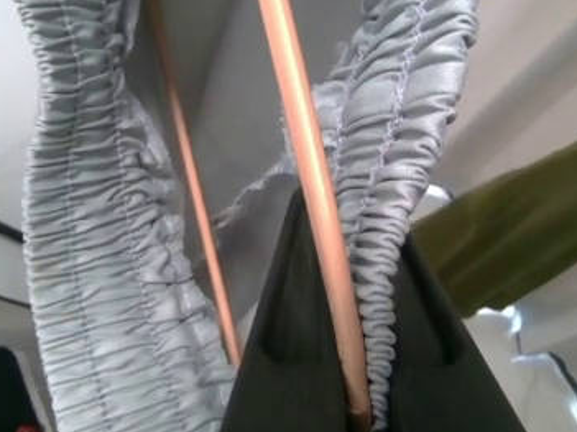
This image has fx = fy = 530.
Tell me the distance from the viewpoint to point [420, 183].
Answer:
10.8 cm
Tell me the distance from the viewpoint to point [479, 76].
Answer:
139.4 cm
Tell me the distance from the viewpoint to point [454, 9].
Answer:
10.8 cm
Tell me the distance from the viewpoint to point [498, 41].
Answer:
133.6 cm
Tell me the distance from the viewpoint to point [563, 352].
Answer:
142.3 cm
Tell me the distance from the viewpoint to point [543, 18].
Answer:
122.0 cm
